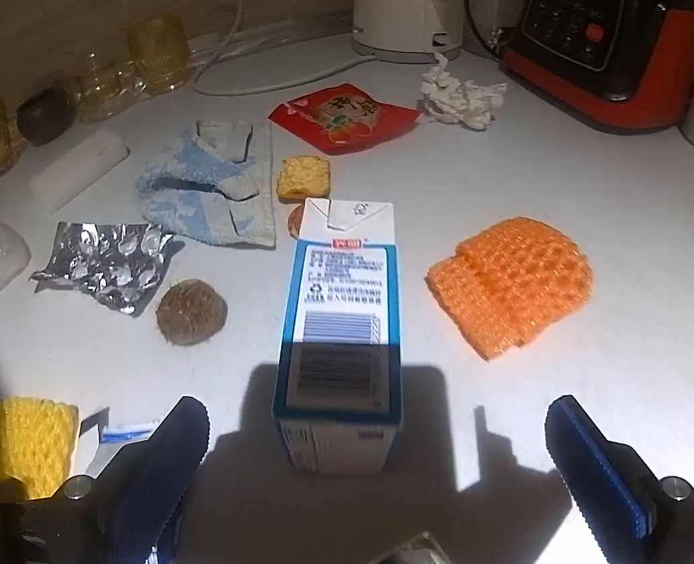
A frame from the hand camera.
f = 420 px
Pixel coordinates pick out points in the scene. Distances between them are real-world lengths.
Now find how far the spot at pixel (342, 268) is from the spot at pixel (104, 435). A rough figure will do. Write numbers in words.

fifteen centimetres

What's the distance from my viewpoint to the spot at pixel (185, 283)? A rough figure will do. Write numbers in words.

twenty-one centimetres

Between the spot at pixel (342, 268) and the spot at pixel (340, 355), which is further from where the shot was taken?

the spot at pixel (342, 268)

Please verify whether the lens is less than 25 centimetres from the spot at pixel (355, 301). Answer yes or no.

yes

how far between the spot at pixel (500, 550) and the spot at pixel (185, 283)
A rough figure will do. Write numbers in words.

twenty centimetres

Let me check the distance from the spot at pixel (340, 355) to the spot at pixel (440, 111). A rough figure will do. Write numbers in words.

twenty-nine centimetres

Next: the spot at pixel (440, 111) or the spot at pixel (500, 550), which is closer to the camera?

the spot at pixel (500, 550)

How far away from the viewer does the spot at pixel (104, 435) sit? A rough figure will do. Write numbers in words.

eighteen centimetres

